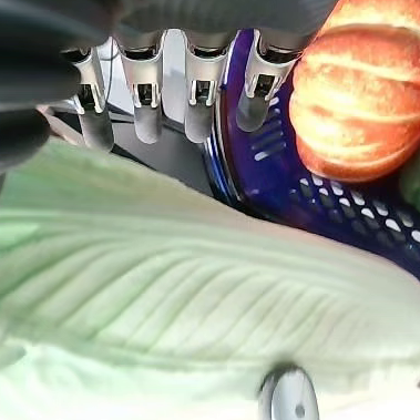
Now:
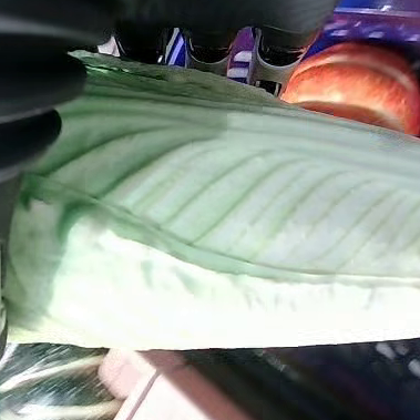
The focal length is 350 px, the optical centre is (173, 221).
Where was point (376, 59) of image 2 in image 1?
out of view
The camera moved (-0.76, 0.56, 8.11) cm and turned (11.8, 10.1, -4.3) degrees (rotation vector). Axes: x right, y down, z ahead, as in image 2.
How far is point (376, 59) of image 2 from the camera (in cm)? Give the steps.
In image 1: out of view, so can't triangulate
Depth ≈ 30.0 cm
